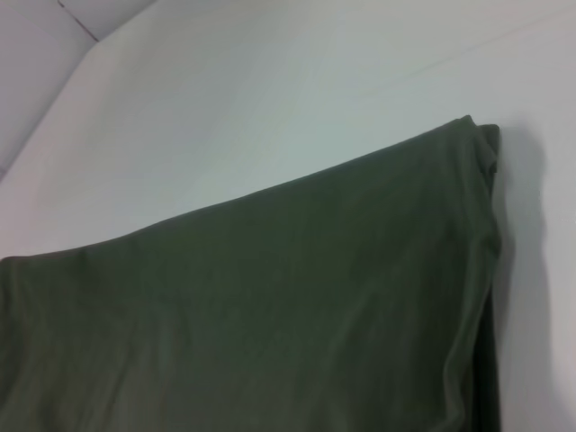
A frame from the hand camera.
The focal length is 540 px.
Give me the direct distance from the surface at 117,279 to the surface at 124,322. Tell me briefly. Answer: Around 2.3 inches, point to point.
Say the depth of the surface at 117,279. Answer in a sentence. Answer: Its depth is about 18.4 inches.
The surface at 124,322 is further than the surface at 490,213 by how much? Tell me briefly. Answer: Roughly 5.8 inches.
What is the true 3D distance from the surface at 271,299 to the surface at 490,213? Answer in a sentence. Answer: My estimate is 5.4 inches.
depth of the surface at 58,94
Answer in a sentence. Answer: The surface at 58,94 sits about 43.7 inches away.
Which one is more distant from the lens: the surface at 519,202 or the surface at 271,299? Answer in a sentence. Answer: The surface at 271,299 is deeper.
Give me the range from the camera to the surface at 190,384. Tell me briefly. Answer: 13.0 inches, roughly.
